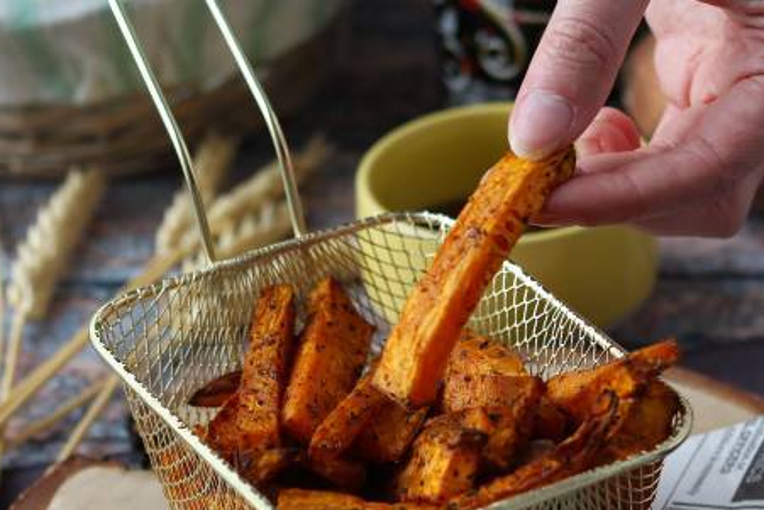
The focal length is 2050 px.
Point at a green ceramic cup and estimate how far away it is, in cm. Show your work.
Pixel: (546, 253)
Edges: (383, 138), (647, 293)
Span in pixels = sqrt((647 - 383)**2 + (293 - 138)**2) = 306 px
Physical span ~ 9.8 cm
Distance from the camera = focal length * physical span / span in pixels = 2050 * 9.8 / 306 = 65.7 cm
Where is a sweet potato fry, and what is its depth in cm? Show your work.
Pixel: (463, 273)
Edges: (388, 392), (561, 151)
Span in pixels = sqrt((561 - 388)**2 + (392 - 151)**2) = 297 px
Physical span ~ 6.7 cm
Distance from the camera = focal length * physical span / span in pixels = 2050 * 6.7 / 297 = 46.2 cm
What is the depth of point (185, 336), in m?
0.54
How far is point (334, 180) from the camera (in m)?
0.80
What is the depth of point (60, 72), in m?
0.70
